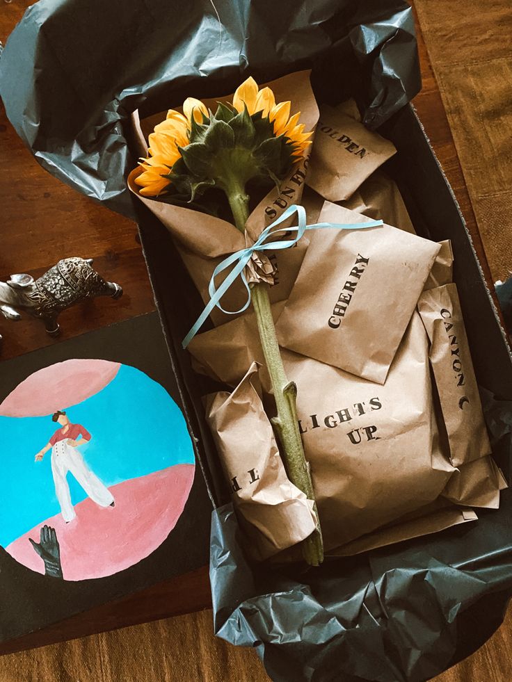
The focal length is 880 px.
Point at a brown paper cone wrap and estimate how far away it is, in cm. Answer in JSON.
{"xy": [222, 233], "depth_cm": 73.0}
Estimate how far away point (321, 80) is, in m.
0.78
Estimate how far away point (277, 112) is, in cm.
69.4
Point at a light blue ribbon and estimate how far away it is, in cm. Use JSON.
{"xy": [248, 252], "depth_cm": 71.9}
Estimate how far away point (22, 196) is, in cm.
82.8
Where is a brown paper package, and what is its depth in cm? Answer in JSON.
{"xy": [245, 349], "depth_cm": 75.6}
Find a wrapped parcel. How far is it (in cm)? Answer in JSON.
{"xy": [258, 471], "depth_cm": 70.7}
